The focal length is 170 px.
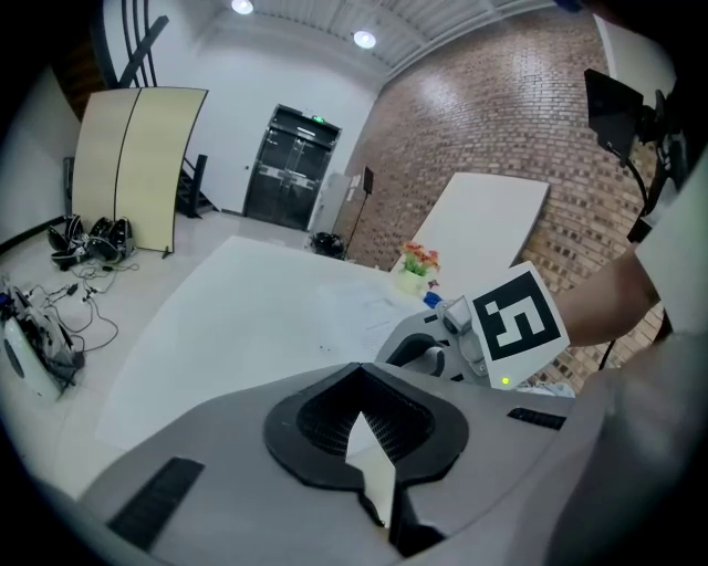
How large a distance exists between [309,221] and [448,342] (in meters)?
5.369

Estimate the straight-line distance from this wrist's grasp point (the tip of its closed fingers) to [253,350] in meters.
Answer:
0.165

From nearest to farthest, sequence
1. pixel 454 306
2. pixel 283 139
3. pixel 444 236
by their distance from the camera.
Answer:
pixel 454 306
pixel 444 236
pixel 283 139

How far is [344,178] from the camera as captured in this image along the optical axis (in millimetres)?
3835

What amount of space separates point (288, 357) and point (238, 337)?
0.074 m

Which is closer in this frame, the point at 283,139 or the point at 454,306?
the point at 454,306

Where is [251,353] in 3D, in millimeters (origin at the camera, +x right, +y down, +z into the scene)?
(-135, 92, 183)

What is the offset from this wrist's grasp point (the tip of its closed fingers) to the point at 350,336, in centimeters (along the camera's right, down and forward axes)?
(-2.1, 4.6, 17.8)

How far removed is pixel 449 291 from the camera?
1.103m

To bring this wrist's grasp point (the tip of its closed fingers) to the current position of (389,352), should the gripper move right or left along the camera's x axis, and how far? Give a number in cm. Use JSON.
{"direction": "right", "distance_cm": 3.0}

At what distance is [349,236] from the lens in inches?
133.75

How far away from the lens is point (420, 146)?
1.892 meters

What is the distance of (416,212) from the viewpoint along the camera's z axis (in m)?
1.870

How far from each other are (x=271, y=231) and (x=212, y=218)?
4.777 feet

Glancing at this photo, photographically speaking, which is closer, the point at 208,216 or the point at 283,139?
the point at 208,216

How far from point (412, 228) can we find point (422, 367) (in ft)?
6.430

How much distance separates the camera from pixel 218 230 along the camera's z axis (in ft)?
8.515

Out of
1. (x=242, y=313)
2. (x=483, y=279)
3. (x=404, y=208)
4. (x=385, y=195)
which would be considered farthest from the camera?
(x=385, y=195)

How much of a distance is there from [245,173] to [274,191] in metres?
0.974

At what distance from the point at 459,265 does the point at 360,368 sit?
1256 millimetres

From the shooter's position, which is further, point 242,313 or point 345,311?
point 345,311

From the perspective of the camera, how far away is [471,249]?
106.0 cm

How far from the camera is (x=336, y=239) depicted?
3530 millimetres

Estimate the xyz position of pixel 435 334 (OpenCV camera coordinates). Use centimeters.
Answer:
(8.0, 5.5, 15.9)

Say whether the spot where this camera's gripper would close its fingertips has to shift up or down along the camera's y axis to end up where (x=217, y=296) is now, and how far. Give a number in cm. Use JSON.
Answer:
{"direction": "up", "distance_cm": 2.6}

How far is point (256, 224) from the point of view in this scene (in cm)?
377.7

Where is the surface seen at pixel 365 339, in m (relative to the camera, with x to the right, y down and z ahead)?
(0.015, 0.108, 0.294)
